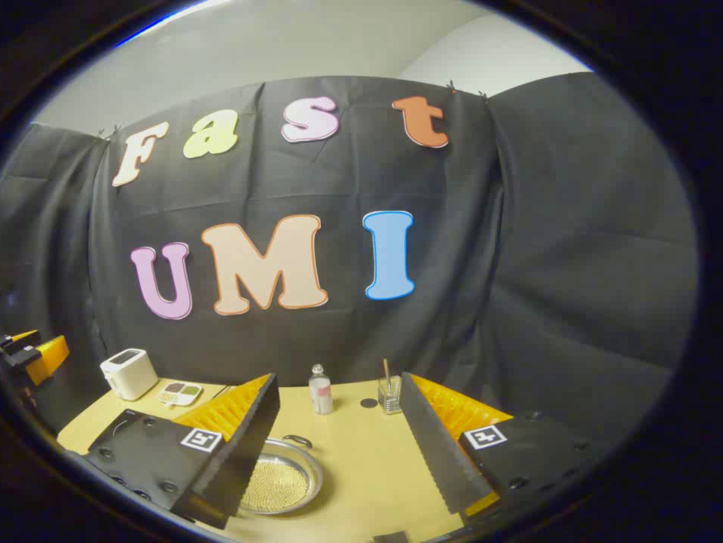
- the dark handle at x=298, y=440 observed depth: 45.0 centimeters
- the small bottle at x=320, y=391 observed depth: 59.1 centimeters
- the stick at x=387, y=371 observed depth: 68.9 centimeters
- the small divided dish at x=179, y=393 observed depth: 58.0 centimeters
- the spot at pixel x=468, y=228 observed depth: 81.7 centimeters
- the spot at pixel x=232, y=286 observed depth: 65.8 centimeters
